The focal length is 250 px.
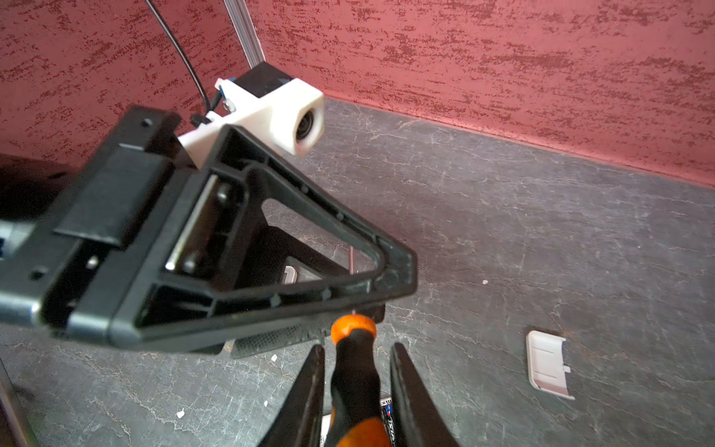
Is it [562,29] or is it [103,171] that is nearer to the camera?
[103,171]

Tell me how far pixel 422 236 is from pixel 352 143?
252mm

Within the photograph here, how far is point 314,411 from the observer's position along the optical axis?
0.218 ft

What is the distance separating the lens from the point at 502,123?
49.2cm

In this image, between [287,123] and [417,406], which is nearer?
[417,406]

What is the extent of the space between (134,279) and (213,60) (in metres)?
0.750

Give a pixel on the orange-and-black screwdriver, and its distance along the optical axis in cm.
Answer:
(354, 371), 7.9 cm

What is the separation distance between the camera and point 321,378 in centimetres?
7.6

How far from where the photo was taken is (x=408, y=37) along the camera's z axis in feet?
1.553

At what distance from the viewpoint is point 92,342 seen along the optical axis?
60mm

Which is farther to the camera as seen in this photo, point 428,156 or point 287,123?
point 428,156

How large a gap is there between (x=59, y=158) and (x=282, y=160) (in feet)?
2.112

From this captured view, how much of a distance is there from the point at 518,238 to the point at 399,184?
19.8 centimetres

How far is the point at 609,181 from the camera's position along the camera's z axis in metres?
0.395

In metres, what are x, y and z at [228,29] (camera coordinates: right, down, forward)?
(-0.316, -0.448, 0.639)

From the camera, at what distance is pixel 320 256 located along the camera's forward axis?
0.148m

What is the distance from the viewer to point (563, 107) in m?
0.418

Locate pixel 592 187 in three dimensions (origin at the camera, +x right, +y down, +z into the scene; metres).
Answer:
(0.375, -0.044, 0.393)
